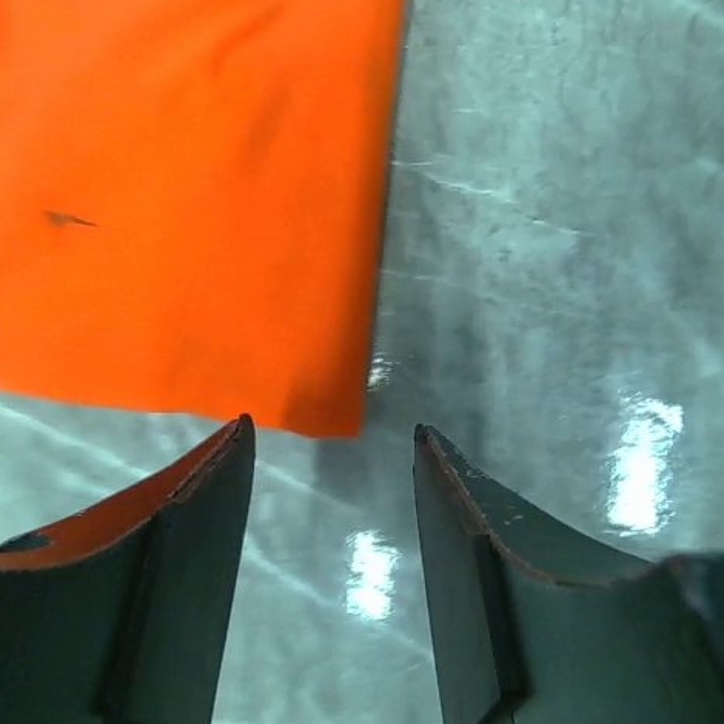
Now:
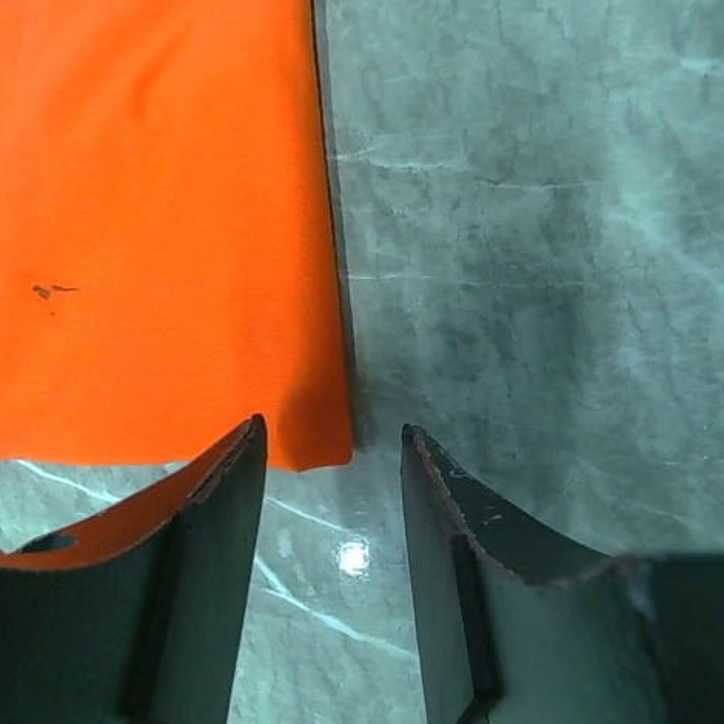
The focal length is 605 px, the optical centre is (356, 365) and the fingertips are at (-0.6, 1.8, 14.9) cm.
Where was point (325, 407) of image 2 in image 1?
[339, 389]
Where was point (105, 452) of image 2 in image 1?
[94, 392]
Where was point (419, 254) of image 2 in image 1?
[453, 264]
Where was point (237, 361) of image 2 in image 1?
[262, 327]
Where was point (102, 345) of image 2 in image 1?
[114, 286]
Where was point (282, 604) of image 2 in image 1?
[250, 566]
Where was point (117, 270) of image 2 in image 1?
[148, 215]
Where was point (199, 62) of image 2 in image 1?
[288, 43]
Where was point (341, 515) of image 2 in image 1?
[331, 485]
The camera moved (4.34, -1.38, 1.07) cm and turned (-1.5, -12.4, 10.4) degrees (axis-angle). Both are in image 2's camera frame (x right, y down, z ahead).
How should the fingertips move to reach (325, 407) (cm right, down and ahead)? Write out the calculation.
In image 1: (339, 389)
Lens distortion: small
Corrected for the turn = (339, 389) rotated by (1.5, 12.4, -10.4) degrees = (474, 364)
Disparity in x = 474 − 325 = 149 px
Pixels from centre = 474 − 356 = 118 px
Depth = (focal length × move right − pixels from centre × move ahead) ÷ disparity = (605 × 4.34 − 118 × 1.07) ÷ 149 = (2625.7 − 126.26) ÷ 149 = 2499.44 ÷ 149 = 16.8 cm
Right of the camera = (x − centre x) × depth ÷ focal length = (325 − 356) × 16.8 ÷ 605 = -0.9 cm
Down from the camera = (y − centre y) × depth ÷ focal length = (407 − 365) × 16.8 ÷ 605 = 1.2 cm
From the fingertips = (right, down, depth) − fingertips = (-0.9, 1.2, 16.8) − (-0.6, 1.8, 14.9) = (-0.3, -0.6, 1.9) cm
Between the fingers? no
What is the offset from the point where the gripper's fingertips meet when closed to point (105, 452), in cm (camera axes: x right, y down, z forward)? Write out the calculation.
In image 1: (94, 392)
Lens distortion: small
Corrected for the turn = (94, 392) rotated by (1.5, 12.4, -10.4) degrees = (245, 407)
Disparity in x = 245 − 105 = 140 px
Pixels from centre = 245 − 356 = -111 px
Depth = (focal length × move right − pixels from centre × move ahead) ÷ disparity = (605 × 4.34 − (-111) × 1.07) ÷ 140 = (2625.7 − (-118.77)) ÷ 140 = 2744.47 ÷ 140 = 19.6 cm
Right of the camera = (x − centre x) × depth ÷ focal length = (105 − 356) × 19.6 ÷ 605 = -8.1 cm
Down from the camera = (y − centre y) × depth ÷ focal length = (452 − 365) × 19.6 ÷ 605 = 2.8 cm
From the fingertips = (right, down, depth) − fingertips = (-8.1, 2.8, 19.6) − (-0.6, 1.8, 14.9) = (-7.5, 1.0, 4.7) cm
Between the fingers? no
